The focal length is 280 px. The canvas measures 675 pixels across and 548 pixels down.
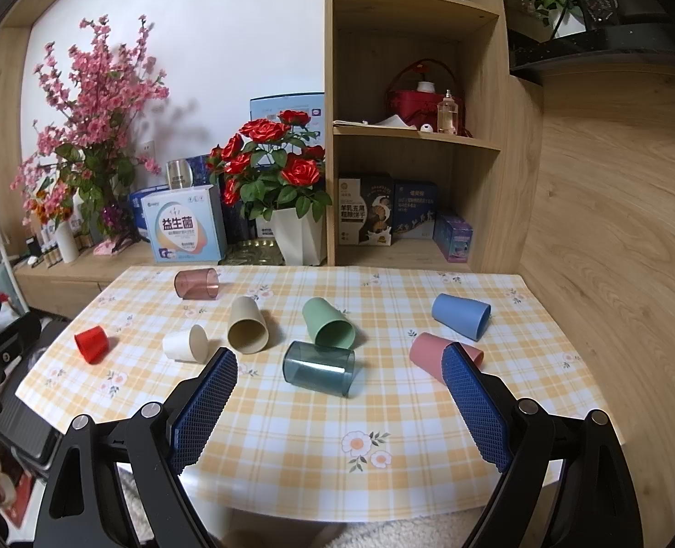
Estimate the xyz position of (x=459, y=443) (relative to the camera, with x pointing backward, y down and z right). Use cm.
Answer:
(-30.7, 22.9, 16.6)

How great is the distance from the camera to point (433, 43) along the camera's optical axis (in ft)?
2.252

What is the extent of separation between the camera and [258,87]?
0.832m

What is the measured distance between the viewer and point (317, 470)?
0.941ft

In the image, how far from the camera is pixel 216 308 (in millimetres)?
586

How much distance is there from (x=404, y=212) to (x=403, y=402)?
0.709 metres

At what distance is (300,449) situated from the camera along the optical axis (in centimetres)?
31.3

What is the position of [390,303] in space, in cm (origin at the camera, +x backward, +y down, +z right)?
(-60.7, 6.5, 11.6)

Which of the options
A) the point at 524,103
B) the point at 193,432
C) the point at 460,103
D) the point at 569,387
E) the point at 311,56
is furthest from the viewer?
the point at 311,56

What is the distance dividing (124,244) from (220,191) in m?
0.601

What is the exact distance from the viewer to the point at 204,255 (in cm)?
84.7

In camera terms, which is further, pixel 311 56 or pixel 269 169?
pixel 311 56

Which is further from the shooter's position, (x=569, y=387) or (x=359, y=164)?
(x=359, y=164)

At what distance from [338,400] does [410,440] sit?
120mm

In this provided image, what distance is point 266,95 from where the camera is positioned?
2.786 ft

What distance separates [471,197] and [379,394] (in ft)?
2.164

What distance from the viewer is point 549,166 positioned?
1.710 ft

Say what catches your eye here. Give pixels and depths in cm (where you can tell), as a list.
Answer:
- beige cup [247,325]
- teal cup [319,368]: 37.3 cm
